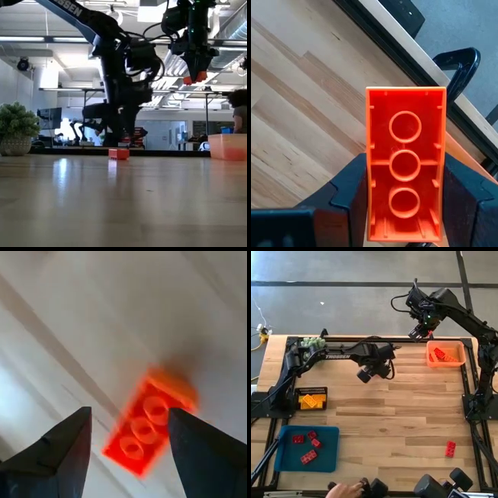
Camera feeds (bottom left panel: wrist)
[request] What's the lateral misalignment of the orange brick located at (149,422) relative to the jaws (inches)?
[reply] 0.4 inches to the right, more or less.
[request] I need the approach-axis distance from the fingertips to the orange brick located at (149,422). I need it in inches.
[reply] 0.9 inches or so.
